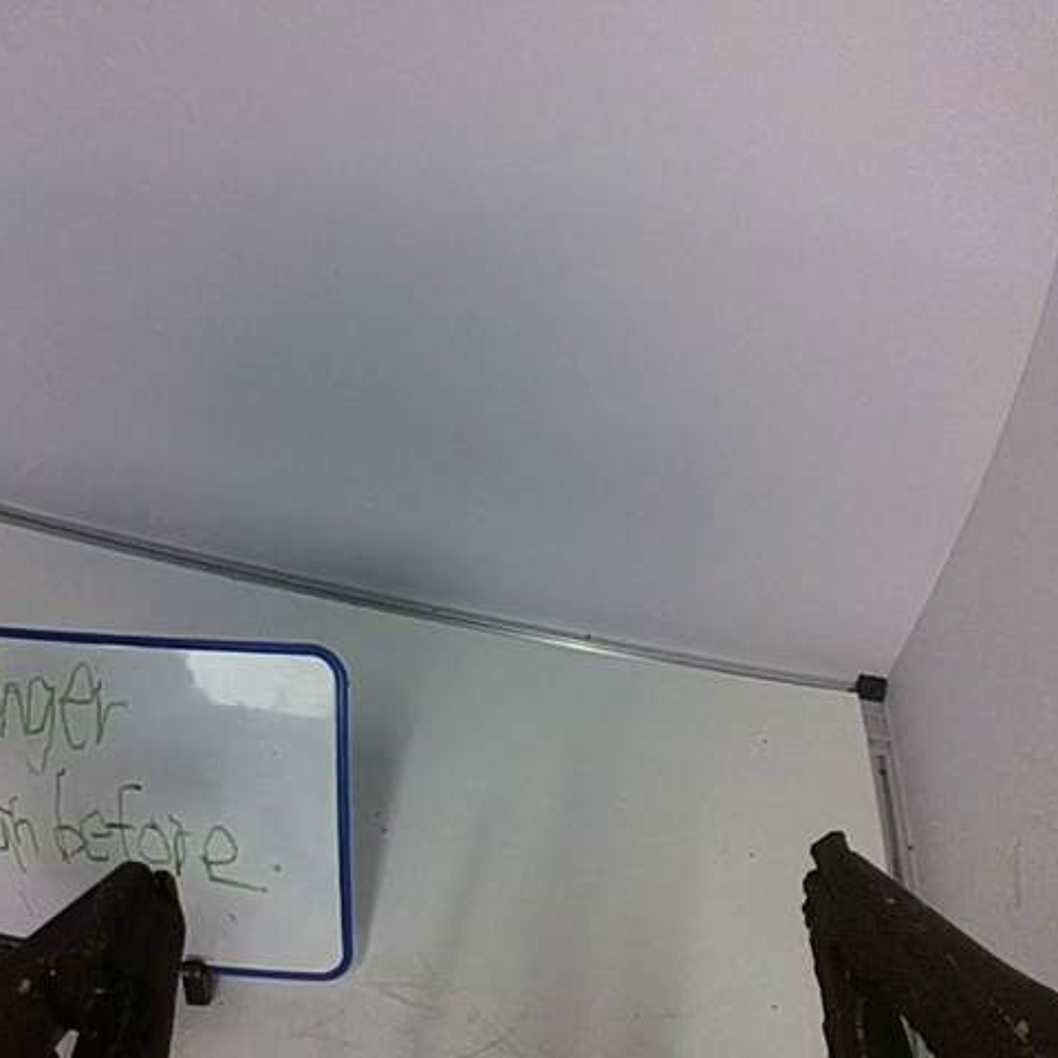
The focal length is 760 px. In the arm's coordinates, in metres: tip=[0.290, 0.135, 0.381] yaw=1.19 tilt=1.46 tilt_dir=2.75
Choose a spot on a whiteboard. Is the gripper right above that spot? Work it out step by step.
Whiteboard: pixel (272, 739)
Where the gripper would land: below the picture
Offset right in the picture: about -0.109 m
Offset up in the picture: about 0.226 m
Picture right, in the arm's axes = (cos(yaw), sin(yaw)) = (cos(1.19), sin(1.19)) = (0.372, 0.928)
Picture up, in the arm's axes = (-sin(yaw), cos(yaw)) = (-0.928, 0.372)
Move = offset right * picture right + offset up * picture up = -0.109 * (0.372, 0.928) + 0.226 * (-0.928, 0.372) = (-0.250, -0.017) m
Goal = tip + move = (0.290, 0.135) + (-0.250, -0.017) = (0.040, 0.118) m
Length of the move = sqrt((-0.250)^2 + (-0.017)^2) = 0.251 m
Lined up (within 0.02 m)? 0.251 >= 0.02, so no
